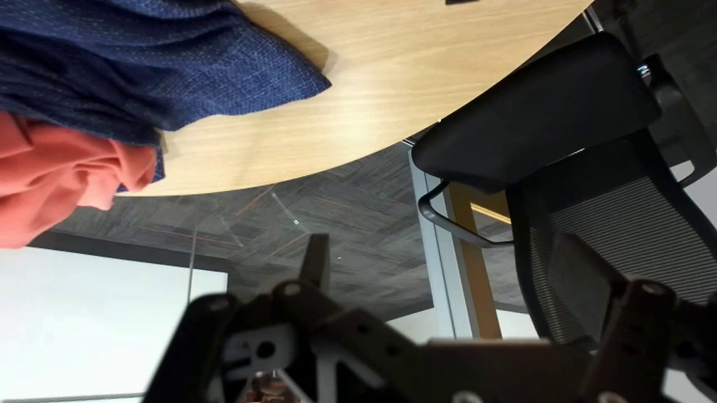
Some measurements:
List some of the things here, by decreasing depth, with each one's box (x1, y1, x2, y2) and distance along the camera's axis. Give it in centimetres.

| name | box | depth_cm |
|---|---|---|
| black mesh office chair | [412, 34, 717, 343] | 104.9 |
| dark blue cloth | [0, 0, 330, 149] | 33.5 |
| coral pink cloth | [0, 111, 156, 248] | 31.3 |

